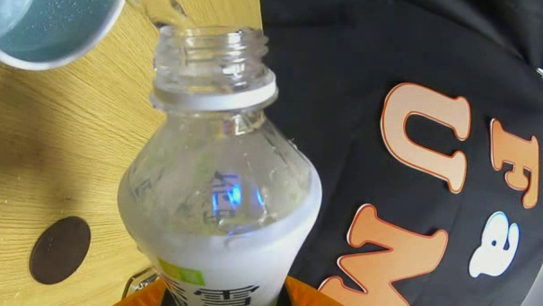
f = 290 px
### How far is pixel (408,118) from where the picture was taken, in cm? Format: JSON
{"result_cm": 76.2}

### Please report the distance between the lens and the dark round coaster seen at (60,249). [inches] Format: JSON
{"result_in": 9.7}

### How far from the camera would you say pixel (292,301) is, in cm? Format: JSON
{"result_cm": 11.2}

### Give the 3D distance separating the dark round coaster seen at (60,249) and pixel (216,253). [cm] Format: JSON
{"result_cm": 29.5}

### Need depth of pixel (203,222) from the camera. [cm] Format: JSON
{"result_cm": 6.8}

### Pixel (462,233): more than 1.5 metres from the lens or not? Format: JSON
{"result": false}

